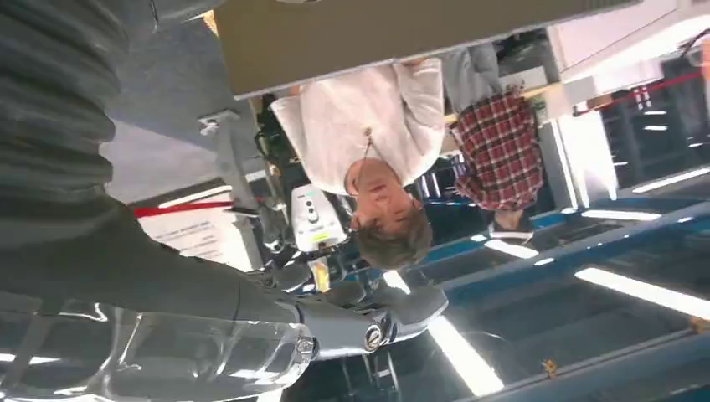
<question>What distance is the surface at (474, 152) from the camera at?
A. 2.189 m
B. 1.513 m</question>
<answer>A.</answer>
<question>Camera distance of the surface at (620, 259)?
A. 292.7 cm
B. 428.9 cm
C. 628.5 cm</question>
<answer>B.</answer>
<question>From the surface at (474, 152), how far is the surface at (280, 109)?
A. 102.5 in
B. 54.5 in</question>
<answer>B.</answer>
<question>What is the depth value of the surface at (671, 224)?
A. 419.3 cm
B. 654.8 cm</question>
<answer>A.</answer>
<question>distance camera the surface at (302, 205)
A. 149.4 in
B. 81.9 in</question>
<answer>B.</answer>
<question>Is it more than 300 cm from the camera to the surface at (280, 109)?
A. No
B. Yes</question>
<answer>A.</answer>
